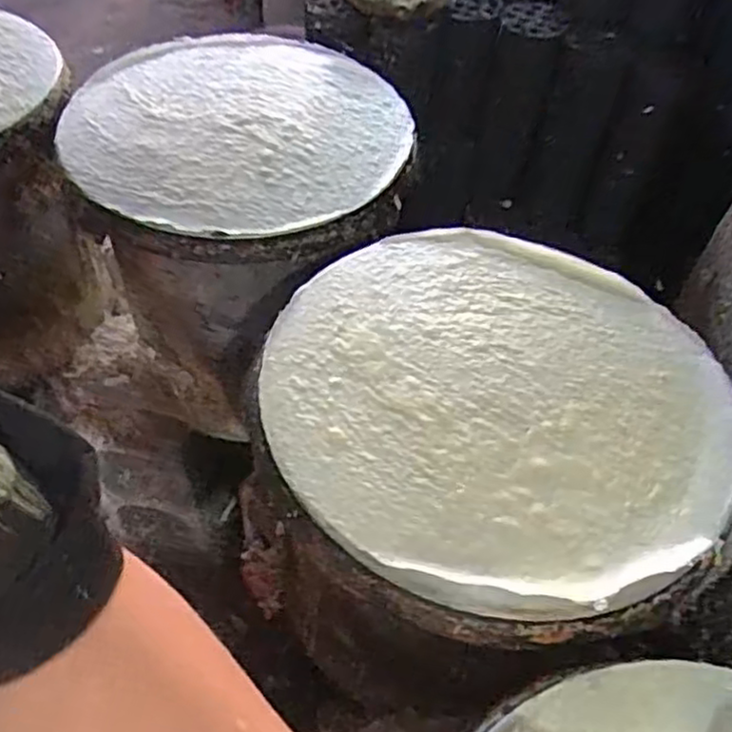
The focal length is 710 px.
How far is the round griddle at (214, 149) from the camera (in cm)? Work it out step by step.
Opposite edges: (56, 146), (416, 146)
Actual span ≈ 41.6 cm
Span in the image = 416 - 56 = 360 px
Depth = focal length * actual span / span in the image = 710 * 41.6 / 360 = 82.0 cm
